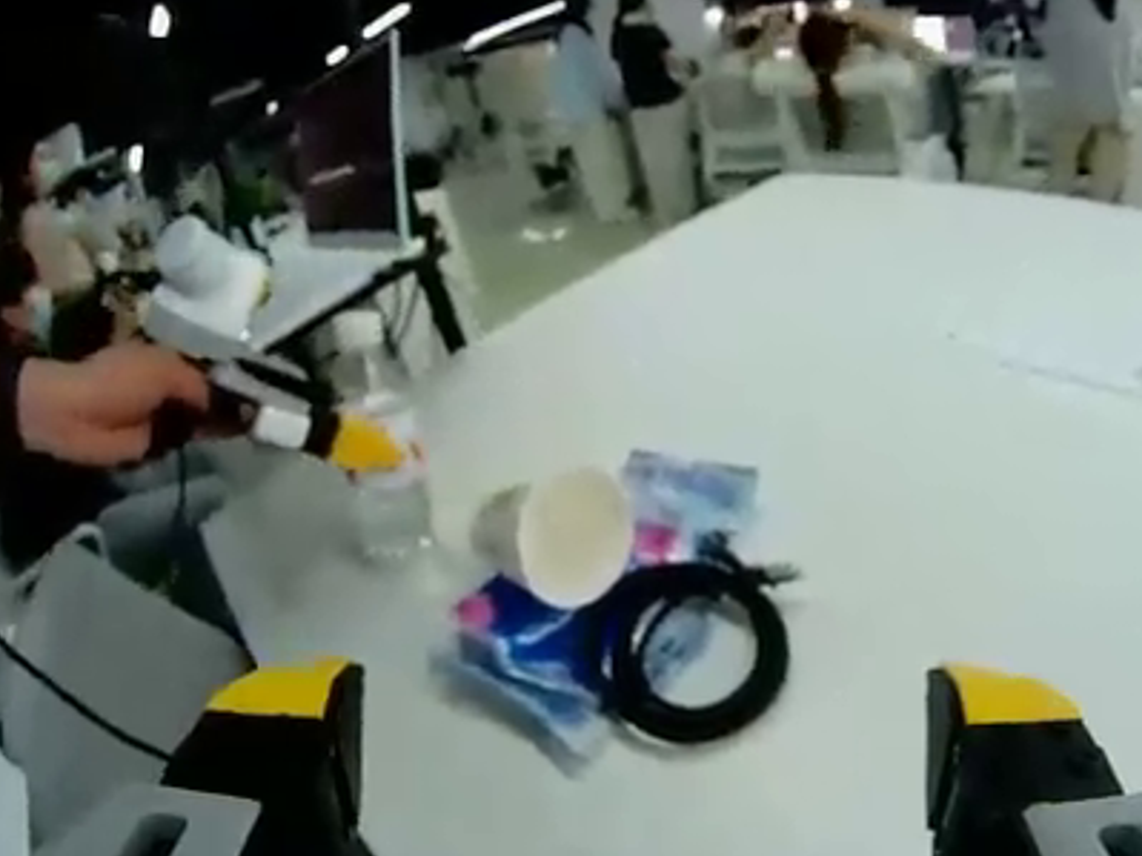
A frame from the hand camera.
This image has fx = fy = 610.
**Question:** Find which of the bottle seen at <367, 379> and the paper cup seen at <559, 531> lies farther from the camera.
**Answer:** The bottle.

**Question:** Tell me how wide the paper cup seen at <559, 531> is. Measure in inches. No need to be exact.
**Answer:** 3 in.

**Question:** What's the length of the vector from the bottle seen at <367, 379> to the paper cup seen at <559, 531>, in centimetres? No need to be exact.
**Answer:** 17 cm.

